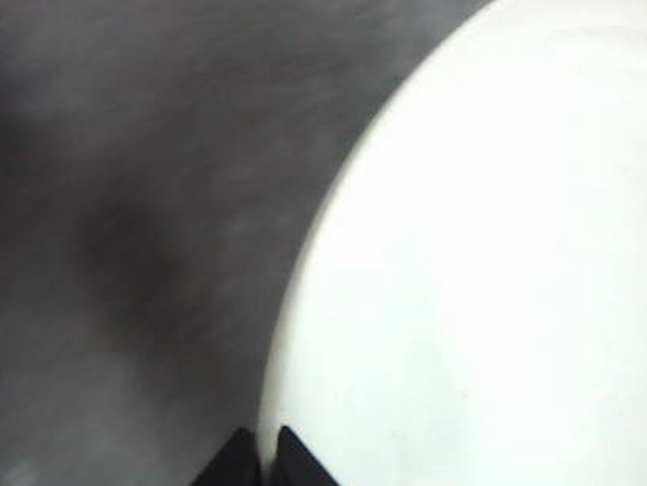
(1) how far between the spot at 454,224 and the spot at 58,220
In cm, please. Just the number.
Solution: 17.0
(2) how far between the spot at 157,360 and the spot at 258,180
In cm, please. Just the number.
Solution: 9.2
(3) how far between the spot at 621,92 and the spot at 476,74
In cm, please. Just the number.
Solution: 4.2
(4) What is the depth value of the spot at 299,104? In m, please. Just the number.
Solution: 0.333
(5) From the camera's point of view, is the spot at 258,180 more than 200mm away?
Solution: yep
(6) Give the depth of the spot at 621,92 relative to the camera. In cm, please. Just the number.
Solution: 16.6
